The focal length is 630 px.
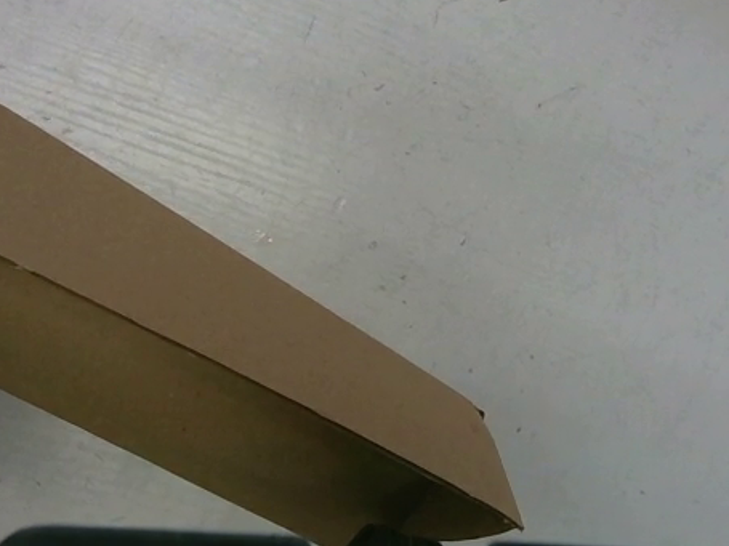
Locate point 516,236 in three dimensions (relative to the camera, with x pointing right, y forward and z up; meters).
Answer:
(0.064, 0.262, 0.016)

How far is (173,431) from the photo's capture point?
6.02 inches

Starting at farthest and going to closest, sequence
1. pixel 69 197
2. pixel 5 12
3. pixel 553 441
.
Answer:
1. pixel 553 441
2. pixel 5 12
3. pixel 69 197

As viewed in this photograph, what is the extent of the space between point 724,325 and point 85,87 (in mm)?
286

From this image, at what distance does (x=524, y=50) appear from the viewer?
264 mm

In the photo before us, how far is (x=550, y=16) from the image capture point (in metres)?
0.27

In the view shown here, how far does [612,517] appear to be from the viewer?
26.9 centimetres

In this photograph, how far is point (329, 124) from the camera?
250 millimetres

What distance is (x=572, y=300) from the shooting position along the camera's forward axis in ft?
0.88

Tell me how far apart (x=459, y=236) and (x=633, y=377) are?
0.331ft

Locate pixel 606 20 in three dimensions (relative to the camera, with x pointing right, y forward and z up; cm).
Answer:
(10.7, 27.0, 11.2)

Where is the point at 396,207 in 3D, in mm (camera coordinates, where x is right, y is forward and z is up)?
(13, 254, 26)

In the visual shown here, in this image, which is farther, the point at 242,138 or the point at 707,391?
the point at 707,391

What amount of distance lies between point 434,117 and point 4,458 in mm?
206

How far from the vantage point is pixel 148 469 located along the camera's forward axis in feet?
0.78

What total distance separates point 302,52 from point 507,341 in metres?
0.14

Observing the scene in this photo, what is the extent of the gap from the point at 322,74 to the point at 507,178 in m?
0.09

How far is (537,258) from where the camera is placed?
0.866 feet

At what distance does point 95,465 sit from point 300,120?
0.15 metres

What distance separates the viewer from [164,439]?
0.505 ft

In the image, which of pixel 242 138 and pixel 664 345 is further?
pixel 664 345

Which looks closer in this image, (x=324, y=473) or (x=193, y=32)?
(x=324, y=473)

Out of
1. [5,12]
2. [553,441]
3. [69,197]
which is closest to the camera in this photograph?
[69,197]
